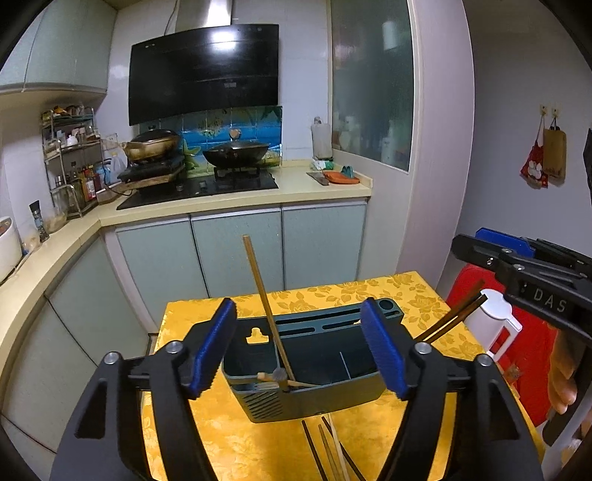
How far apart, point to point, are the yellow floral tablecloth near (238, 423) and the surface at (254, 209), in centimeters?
It comes to 74.7 centimeters.
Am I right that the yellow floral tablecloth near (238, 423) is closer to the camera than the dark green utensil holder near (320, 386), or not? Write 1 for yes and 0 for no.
0
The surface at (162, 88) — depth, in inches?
About 34.1 inches.
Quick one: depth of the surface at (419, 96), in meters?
Estimated at 0.542 meters.
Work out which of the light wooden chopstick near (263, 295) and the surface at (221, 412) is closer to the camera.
The light wooden chopstick near (263, 295) is nearer the lens.
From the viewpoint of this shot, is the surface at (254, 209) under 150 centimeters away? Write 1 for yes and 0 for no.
1
